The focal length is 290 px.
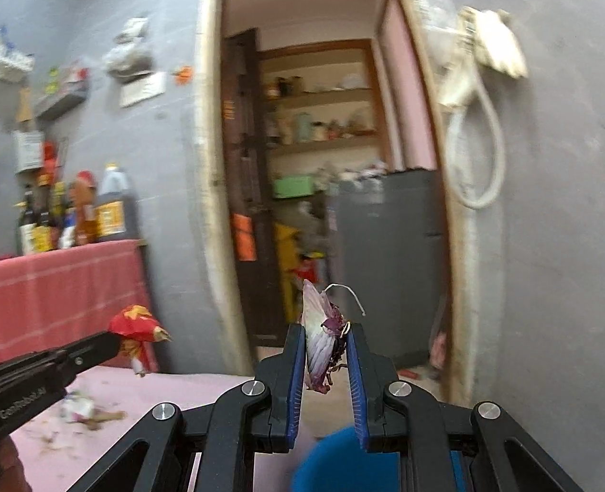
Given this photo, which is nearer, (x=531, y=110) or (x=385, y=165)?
(x=531, y=110)

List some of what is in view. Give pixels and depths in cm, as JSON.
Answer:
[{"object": "purple onion peel", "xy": [322, 343], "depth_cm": 10.6}, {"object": "blue bucket", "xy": [339, 487], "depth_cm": 32.2}, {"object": "wrapper", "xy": [135, 322], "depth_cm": 17.2}]

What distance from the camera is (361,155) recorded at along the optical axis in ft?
6.719

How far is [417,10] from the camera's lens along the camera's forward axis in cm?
69.3

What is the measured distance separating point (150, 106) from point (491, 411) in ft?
3.409

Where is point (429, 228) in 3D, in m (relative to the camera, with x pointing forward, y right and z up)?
(1.121, 0.518, 0.074)

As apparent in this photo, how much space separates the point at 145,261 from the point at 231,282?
0.291m

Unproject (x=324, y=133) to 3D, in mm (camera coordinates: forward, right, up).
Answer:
(2015, 149, 814)

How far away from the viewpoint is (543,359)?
1.654 feet

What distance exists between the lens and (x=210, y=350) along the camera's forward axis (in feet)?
2.760

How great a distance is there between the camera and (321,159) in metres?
2.061

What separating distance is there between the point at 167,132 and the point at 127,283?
1.504ft

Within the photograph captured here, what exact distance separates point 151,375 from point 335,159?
1.900 m

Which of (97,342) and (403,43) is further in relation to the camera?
(403,43)

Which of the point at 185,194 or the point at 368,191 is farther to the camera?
the point at 368,191

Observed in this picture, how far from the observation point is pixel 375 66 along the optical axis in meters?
1.834

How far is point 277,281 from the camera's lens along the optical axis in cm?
163.3

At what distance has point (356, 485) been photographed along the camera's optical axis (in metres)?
0.347
